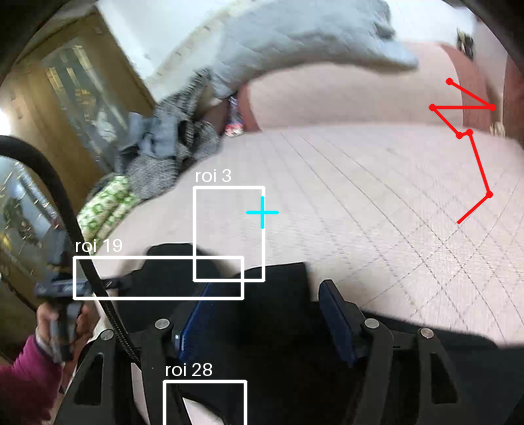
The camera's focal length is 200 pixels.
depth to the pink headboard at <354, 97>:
15.0 inches
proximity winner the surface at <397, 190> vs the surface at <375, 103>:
The surface at <397, 190>
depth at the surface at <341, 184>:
10.5 inches
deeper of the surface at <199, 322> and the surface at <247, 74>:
The surface at <247, 74>
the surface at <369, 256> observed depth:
7.1 inches
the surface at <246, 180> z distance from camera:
15.2 inches
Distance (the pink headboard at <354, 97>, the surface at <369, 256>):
16.8 inches
